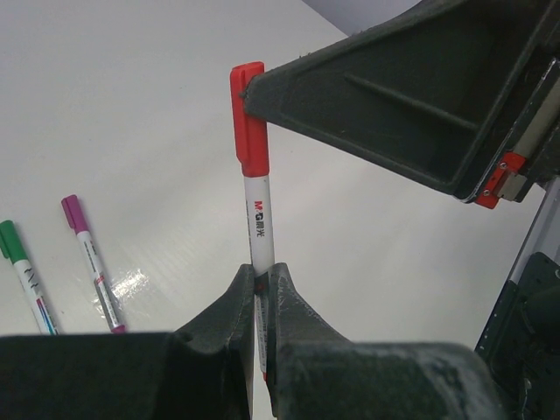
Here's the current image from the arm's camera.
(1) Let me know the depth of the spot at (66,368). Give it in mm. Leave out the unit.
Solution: 32
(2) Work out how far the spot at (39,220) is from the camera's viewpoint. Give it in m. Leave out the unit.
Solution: 0.302
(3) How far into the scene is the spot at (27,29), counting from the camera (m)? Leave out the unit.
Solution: 0.415
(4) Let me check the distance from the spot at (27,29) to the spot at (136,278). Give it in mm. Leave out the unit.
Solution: 358
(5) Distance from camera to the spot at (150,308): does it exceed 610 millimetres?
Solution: no
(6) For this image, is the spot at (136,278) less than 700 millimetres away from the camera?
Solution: yes
